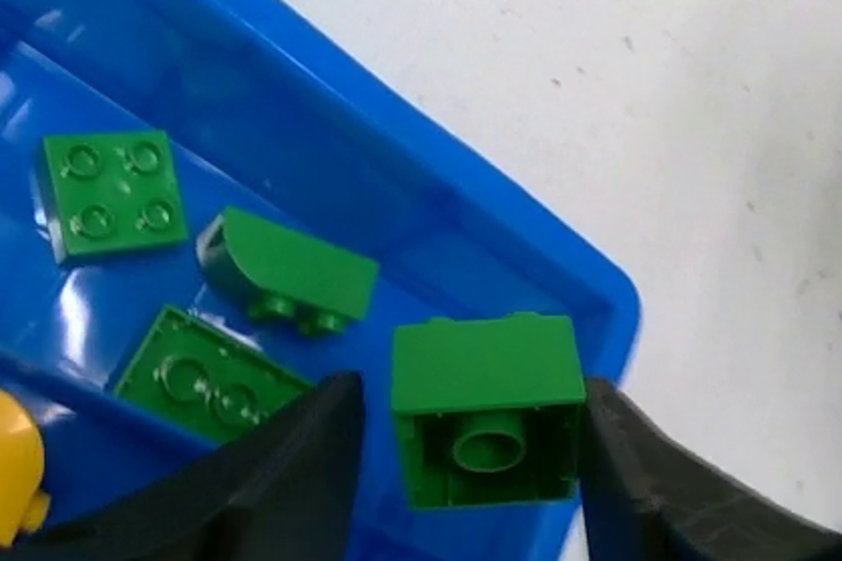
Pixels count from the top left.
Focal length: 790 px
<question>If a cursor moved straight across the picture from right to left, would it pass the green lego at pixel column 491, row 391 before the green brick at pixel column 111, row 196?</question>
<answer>yes</answer>
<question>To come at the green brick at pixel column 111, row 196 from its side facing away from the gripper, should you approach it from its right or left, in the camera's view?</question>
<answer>left</answer>
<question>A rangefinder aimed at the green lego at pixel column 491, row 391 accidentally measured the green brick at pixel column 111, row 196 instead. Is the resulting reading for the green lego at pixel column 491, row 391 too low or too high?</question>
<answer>too high</answer>
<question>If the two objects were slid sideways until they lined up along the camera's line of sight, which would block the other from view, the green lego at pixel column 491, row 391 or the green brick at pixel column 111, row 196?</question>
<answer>the green lego</answer>
